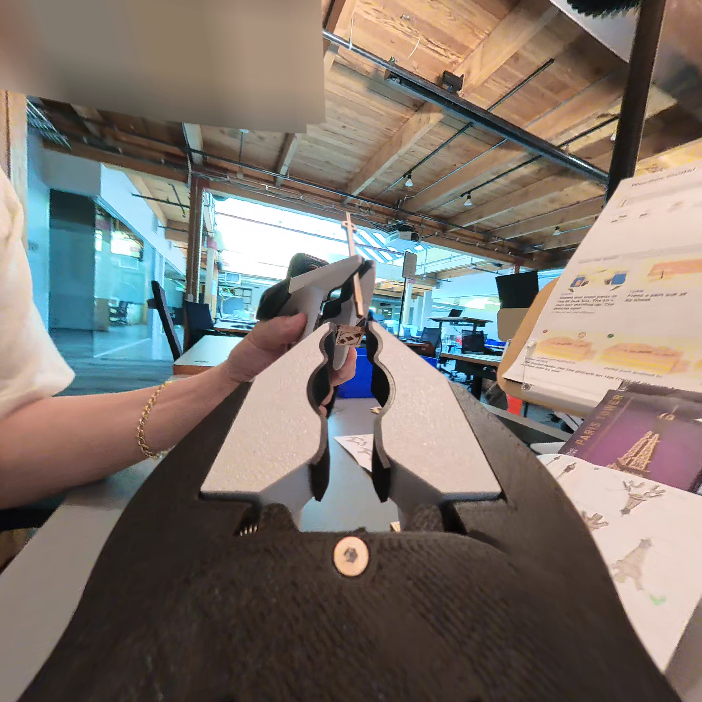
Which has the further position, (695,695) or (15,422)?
(15,422)

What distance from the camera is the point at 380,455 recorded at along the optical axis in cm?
7.2

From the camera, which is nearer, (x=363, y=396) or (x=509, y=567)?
(x=509, y=567)

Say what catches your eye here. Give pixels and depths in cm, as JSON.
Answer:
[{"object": "spire", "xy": [351, 243], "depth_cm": 19.5}, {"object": "purple kit box", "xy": [645, 444], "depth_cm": 26.9}, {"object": "stand", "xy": [348, 336], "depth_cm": 16.8}]

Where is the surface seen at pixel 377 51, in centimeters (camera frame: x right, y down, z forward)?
(24.1, -272.9, 268.2)

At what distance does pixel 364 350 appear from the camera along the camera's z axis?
2.821ft

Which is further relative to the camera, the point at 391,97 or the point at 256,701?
the point at 391,97

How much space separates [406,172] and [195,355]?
192.38 inches

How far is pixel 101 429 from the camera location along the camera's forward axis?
24.6cm

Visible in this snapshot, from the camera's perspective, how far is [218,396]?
0.249 meters

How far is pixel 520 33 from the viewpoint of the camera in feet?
7.230

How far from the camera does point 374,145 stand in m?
4.096

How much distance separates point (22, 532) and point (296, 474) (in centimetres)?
53.2

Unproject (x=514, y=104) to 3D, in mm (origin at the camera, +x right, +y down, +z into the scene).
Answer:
(1762, -2666, 3179)

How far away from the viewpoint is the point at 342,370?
0.229 metres

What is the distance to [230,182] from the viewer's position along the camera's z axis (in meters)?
4.821

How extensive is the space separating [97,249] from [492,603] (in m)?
6.074

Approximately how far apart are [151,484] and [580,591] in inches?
3.31
